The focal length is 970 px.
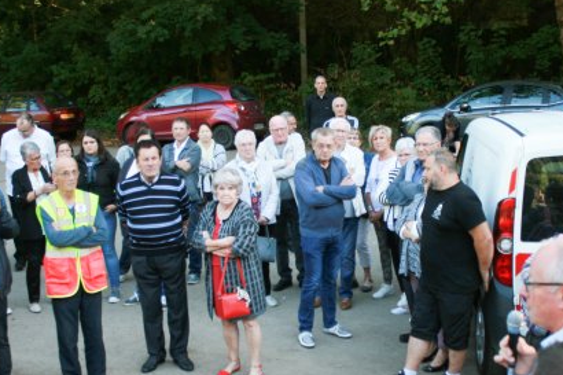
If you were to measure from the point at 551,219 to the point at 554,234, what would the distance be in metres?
0.12

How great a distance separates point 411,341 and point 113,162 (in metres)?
4.71

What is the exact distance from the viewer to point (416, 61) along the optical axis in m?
28.6

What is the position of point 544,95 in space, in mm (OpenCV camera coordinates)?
(5429, -1896, 19989)

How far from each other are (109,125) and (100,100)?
5.18ft

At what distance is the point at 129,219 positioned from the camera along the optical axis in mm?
7970

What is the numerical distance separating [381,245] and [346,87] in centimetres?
1618

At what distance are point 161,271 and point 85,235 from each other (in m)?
0.85

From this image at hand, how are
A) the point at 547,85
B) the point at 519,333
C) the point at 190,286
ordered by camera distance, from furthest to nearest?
1. the point at 547,85
2. the point at 190,286
3. the point at 519,333

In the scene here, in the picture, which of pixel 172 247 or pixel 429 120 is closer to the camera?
pixel 172 247

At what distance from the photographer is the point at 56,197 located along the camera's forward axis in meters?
7.48

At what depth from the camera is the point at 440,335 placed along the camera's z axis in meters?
8.00

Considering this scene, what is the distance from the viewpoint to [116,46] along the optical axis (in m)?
27.1

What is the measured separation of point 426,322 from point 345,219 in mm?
2583

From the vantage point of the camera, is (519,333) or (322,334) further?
(322,334)

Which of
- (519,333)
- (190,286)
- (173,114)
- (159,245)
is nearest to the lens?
(519,333)

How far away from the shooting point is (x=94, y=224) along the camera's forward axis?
748 centimetres

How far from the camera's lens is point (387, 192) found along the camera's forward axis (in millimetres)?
8862

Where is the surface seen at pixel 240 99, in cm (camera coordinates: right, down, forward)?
(-100, -217, 2418)

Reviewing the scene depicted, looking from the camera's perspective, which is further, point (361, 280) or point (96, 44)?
point (96, 44)

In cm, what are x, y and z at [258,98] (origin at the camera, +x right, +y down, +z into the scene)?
(-64, -253, 2781)

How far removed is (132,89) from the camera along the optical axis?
29328 millimetres

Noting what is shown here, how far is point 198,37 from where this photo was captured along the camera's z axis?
88.6 ft
